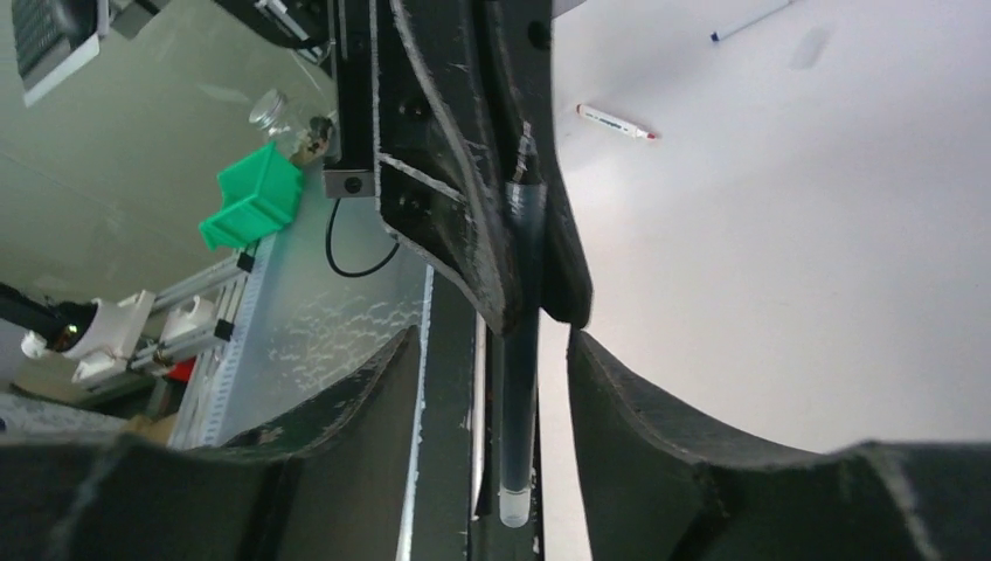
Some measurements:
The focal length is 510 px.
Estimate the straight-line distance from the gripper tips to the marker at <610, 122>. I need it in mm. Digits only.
435

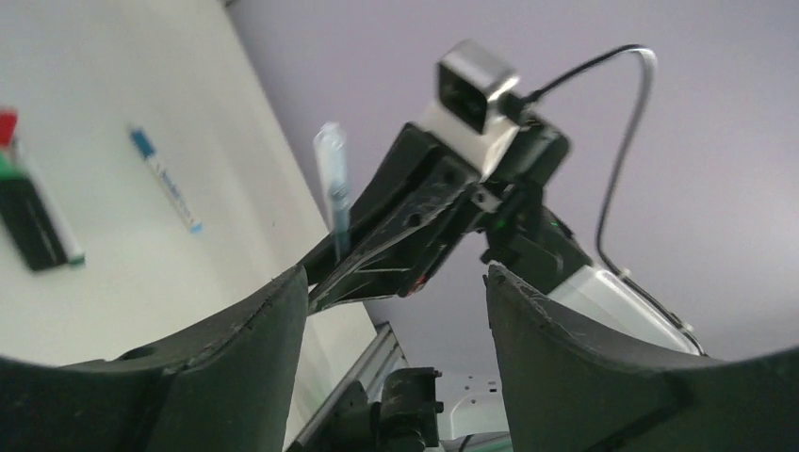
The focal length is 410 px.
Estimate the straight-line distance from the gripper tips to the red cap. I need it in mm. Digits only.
362

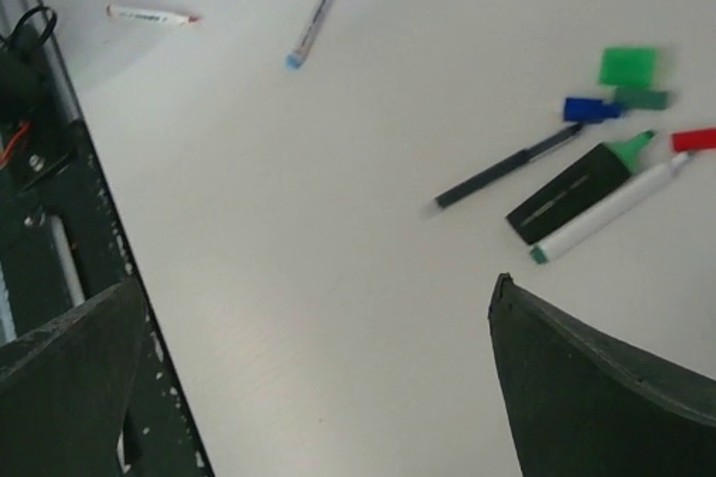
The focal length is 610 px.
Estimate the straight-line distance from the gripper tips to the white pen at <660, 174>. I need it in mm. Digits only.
287

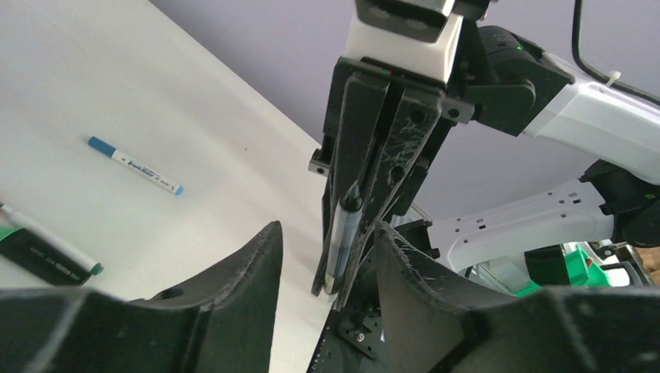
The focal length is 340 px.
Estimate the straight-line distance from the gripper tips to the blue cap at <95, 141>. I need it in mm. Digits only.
391

